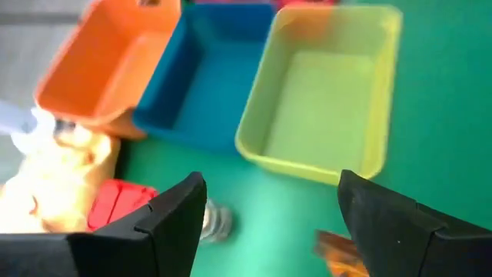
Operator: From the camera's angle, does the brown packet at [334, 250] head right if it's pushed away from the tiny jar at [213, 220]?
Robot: Yes.
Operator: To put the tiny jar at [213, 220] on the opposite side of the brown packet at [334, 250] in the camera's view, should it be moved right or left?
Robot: Right.
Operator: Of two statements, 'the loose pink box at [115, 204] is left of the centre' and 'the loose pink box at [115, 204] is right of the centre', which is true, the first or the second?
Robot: The first.
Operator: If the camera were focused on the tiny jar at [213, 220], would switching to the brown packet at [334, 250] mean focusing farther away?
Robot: No.
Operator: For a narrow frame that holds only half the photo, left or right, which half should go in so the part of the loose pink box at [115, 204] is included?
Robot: Left.
